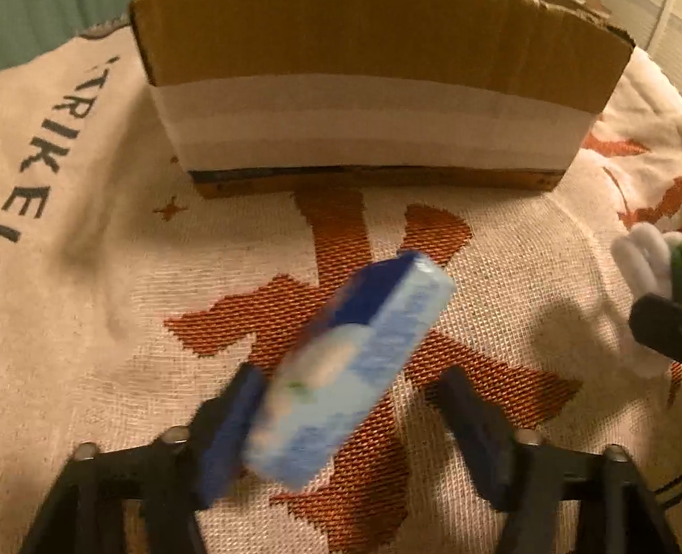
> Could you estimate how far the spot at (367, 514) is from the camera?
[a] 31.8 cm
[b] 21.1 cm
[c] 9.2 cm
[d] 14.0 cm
c
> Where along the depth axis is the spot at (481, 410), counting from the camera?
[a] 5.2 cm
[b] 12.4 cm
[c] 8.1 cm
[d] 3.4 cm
c
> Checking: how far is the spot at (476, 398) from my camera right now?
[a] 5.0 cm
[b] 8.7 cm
b
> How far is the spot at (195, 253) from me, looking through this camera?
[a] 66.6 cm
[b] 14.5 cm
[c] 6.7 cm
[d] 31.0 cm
b
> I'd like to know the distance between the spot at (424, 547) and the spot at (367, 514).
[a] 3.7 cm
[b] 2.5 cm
b
